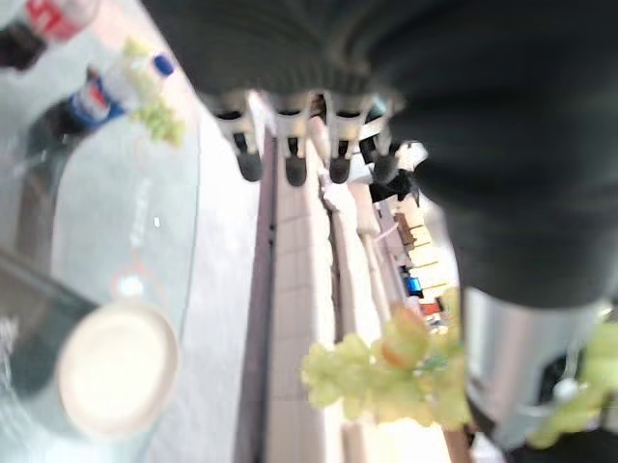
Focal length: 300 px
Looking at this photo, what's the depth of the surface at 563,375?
around 2.7 inches
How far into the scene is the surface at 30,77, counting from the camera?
around 17.3 inches
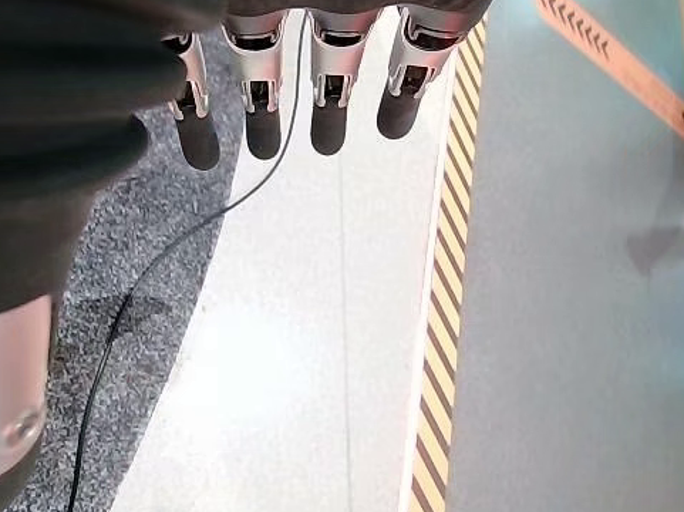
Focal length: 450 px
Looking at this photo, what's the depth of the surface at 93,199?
around 2.5 inches
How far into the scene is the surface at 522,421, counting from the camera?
around 39.2 inches
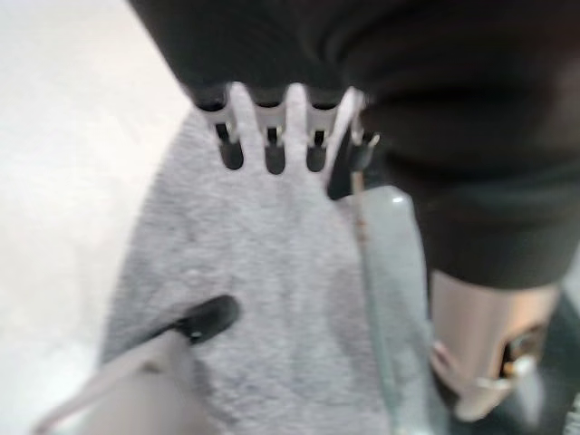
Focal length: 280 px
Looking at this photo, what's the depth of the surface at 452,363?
around 2.8 inches
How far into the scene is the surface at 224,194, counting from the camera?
around 26.6 inches
